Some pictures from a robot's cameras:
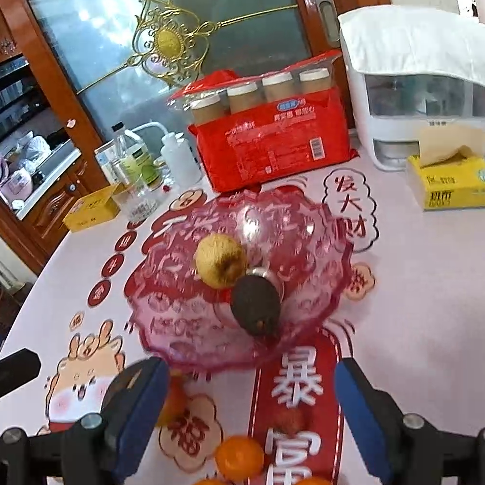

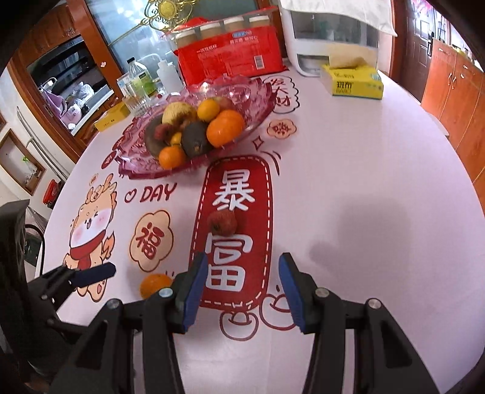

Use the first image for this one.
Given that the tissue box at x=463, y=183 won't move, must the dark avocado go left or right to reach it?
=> right
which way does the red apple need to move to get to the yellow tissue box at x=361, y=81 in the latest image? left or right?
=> right
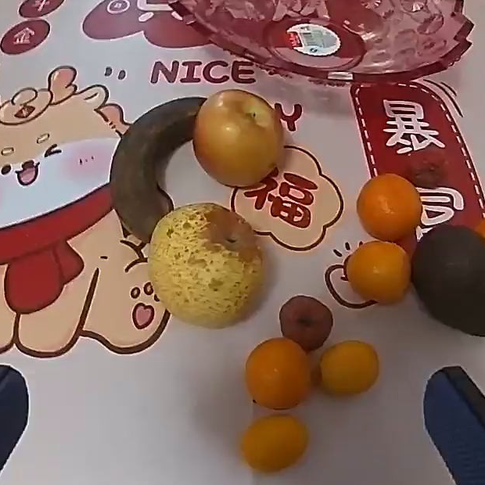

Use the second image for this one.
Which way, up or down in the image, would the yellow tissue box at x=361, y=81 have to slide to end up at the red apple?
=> down
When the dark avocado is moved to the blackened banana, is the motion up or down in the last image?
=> up
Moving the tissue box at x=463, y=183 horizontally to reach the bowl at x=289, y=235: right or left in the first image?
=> left
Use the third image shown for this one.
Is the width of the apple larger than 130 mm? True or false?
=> False.
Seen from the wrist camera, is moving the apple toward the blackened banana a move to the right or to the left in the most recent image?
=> left
